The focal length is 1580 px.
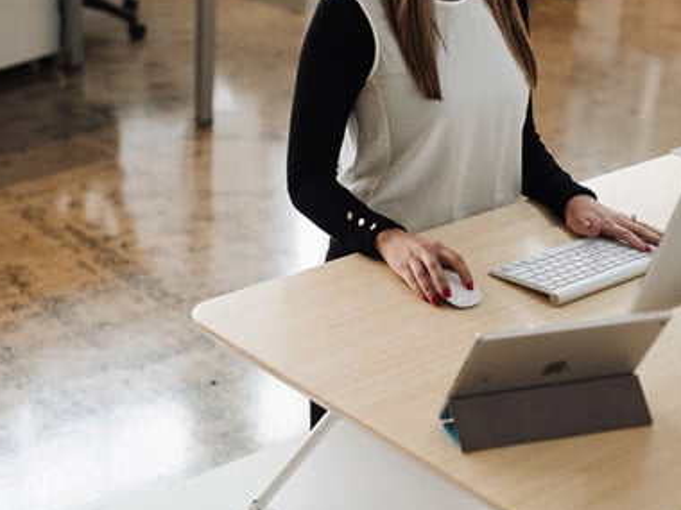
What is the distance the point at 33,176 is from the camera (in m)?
4.87

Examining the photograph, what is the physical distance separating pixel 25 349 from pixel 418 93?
1.74 metres

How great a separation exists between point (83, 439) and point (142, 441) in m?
0.13

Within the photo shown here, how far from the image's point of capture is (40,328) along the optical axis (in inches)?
155

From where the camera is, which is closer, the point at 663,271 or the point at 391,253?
the point at 663,271

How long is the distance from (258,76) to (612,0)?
1.93 m

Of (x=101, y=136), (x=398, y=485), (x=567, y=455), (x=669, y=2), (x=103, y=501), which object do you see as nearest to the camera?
(x=567, y=455)

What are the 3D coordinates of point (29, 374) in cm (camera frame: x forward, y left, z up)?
(374, 74, -29)

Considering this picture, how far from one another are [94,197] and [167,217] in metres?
0.26

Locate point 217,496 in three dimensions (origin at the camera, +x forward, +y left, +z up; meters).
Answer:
(2.16, 0.17, -0.33)

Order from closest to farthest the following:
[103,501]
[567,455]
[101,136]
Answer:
1. [567,455]
2. [103,501]
3. [101,136]

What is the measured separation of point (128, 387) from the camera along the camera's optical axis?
3.71m

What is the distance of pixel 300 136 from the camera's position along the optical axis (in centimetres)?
238

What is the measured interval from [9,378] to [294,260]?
0.99 metres

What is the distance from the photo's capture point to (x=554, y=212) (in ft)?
8.23

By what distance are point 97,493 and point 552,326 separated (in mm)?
1778

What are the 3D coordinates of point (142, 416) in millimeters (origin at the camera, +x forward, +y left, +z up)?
(3594, 453, -369)

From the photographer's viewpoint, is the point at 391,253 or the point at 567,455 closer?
the point at 567,455

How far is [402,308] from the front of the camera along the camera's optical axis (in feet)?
7.04

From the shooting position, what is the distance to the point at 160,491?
218cm

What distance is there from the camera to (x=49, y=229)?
4.51 m

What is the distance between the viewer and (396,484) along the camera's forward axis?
86.6 inches

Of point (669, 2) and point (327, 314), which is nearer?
point (327, 314)
